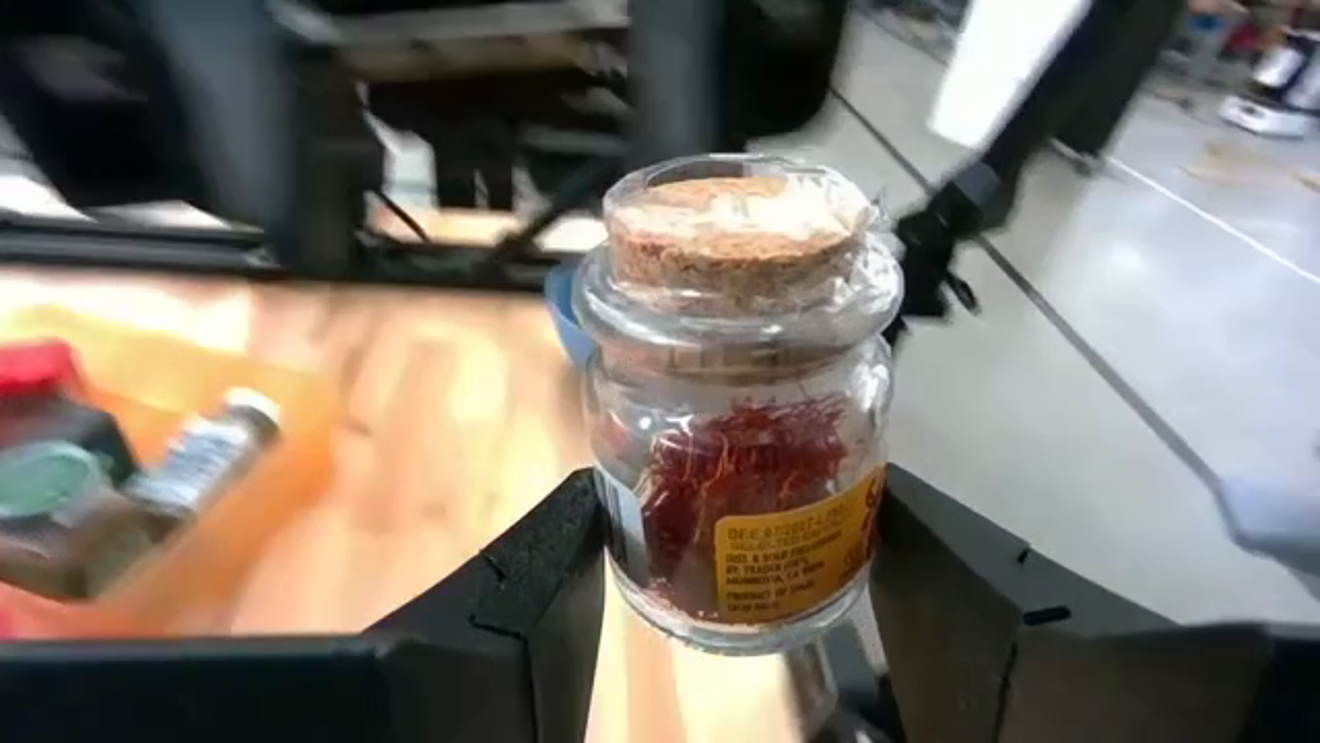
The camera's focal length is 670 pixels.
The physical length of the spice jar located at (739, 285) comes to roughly 6.6 centimetres.
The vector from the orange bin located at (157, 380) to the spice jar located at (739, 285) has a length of 57.7 centimetres.
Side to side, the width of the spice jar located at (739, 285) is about 3.7 centimetres.
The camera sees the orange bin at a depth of 49.6 centimetres.
